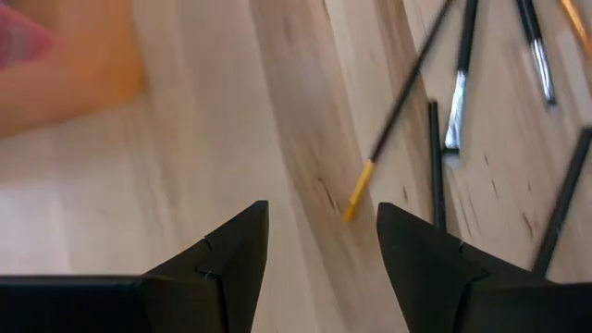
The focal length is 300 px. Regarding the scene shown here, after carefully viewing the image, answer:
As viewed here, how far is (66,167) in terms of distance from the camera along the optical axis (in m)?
0.175

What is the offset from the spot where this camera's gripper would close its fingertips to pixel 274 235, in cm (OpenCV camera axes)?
(-2.3, 1.8, 5.8)

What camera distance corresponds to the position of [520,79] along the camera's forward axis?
169 mm

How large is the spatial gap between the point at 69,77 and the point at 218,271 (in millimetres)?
162

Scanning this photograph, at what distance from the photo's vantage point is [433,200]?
0.165 meters

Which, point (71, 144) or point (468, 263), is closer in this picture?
point (468, 263)

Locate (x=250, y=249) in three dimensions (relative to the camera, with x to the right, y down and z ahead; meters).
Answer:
(-0.013, 0.021, 0.080)

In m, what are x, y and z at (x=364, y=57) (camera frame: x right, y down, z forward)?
(0.039, -0.064, 0.173)

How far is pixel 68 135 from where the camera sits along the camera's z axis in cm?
17.6

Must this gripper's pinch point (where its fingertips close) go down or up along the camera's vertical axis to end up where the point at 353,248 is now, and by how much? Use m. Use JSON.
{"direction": "down", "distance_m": 0.025}

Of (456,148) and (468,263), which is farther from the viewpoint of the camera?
(456,148)

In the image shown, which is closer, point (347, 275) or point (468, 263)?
point (468, 263)

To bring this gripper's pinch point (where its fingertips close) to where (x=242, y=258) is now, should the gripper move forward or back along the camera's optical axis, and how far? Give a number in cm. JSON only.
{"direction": "back", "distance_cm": 3.6}

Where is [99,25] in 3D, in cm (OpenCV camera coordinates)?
(-12.0, -8.7, 18.0)

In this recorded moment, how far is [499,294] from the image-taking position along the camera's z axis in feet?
0.163

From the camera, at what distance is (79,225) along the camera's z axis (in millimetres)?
172

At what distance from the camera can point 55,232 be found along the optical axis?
0.172 m

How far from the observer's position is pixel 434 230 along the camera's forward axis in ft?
0.266

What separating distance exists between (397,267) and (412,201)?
3.35 inches

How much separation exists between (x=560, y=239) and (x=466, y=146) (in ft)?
0.232

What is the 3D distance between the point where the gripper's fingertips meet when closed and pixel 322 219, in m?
0.059

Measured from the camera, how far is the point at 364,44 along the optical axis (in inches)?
6.82

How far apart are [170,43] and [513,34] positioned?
0.657 feet

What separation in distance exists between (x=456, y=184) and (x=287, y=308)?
0.382 ft

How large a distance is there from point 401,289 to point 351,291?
0.277ft
